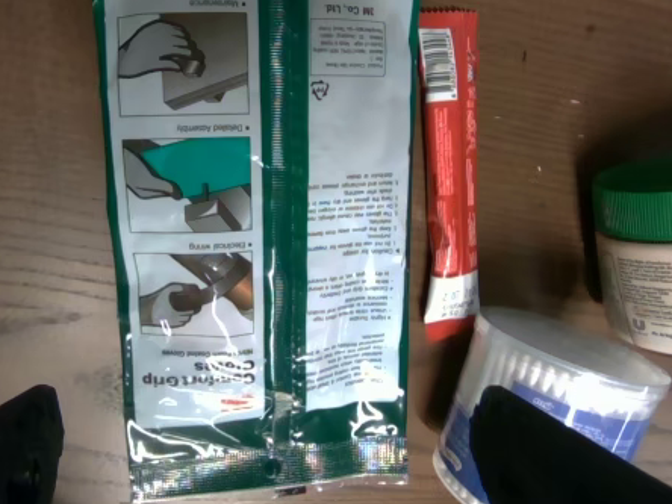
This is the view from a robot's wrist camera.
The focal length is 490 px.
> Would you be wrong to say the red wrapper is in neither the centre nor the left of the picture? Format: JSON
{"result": "no"}
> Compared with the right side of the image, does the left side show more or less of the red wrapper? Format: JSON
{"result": "less"}
